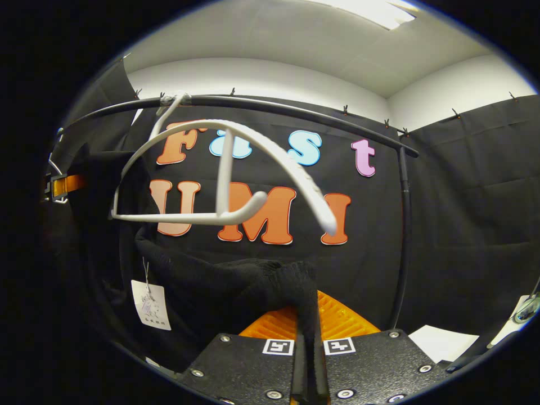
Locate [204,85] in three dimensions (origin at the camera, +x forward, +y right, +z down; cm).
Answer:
(139.3, -75.4, -134.1)

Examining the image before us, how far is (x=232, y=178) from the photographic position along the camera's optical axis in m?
0.88

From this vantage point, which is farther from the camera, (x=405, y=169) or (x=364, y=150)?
(x=364, y=150)

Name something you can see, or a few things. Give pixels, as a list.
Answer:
- white hanger (225,176)

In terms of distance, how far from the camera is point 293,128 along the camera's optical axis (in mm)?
1017

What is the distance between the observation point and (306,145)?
998mm

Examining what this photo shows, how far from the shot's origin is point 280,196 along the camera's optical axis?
87.4 centimetres

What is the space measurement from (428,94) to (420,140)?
40.53 inches

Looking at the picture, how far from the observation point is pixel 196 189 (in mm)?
877

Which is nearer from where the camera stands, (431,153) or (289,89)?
(431,153)

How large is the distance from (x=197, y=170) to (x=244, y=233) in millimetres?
452

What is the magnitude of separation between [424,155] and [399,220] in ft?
2.04

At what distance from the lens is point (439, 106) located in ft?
3.16

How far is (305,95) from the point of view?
158.4 cm

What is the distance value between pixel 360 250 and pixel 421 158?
949 millimetres

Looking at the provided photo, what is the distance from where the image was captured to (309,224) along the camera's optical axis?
887 mm

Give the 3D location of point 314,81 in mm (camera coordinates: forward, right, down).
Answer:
(1616, 427, -1619)
